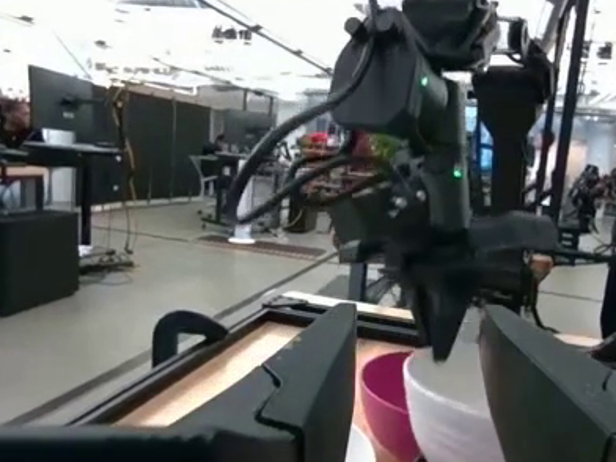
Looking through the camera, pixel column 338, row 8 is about 4.93 metres away.
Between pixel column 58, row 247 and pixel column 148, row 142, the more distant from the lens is pixel column 148, row 142.
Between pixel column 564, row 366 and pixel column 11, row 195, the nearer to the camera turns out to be pixel column 564, row 366.
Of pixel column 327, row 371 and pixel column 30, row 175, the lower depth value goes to pixel column 327, row 371.
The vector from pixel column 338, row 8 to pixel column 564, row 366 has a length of 5.32 metres.
